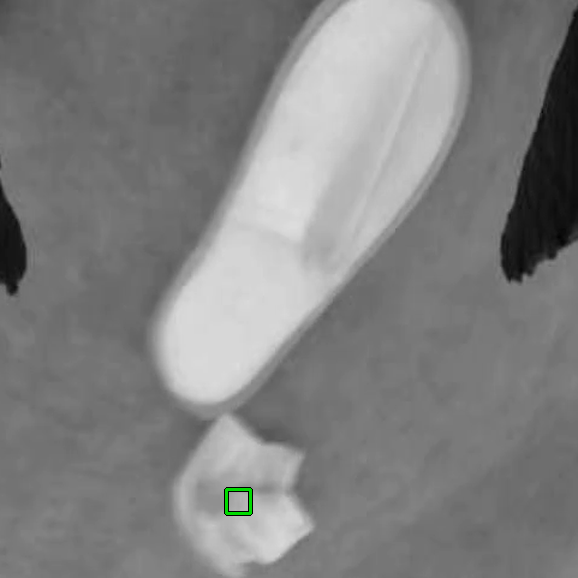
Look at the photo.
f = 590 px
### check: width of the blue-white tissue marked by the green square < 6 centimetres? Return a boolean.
false

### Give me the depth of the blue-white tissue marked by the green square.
50.3 centimetres

